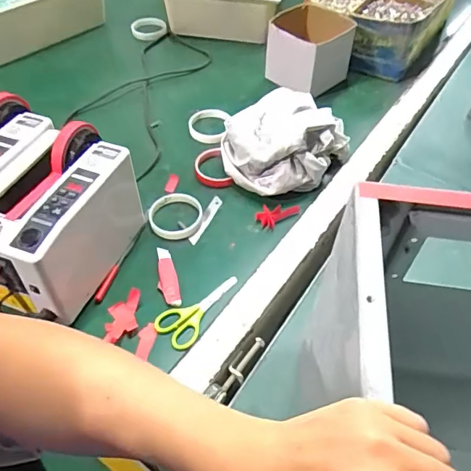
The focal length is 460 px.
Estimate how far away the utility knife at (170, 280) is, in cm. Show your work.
Edges: (162, 248), (171, 306)
True span across the view: about 8.4 cm
Span in the image = sqrt((171 - 162)^2 + (306 - 248)^2) = 59 px
Distance = focal length * true span / span in the image = 460 * 8.4 / 59 = 65.5 cm
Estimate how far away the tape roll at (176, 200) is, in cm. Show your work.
Edges: (148, 216), (202, 216)
True span across the view: about 8.7 cm
Span in the image = 202 - 148 = 54 px
Distance = focal length * true span / span in the image = 460 * 8.7 / 54 = 74.1 cm
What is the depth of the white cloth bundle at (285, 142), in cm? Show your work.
Edges: (220, 142), (349, 142)
True span across the view: about 21.6 cm
Span in the image = 349 - 220 = 129 px
Distance = focal length * true span / span in the image = 460 * 21.6 / 129 = 77.0 cm
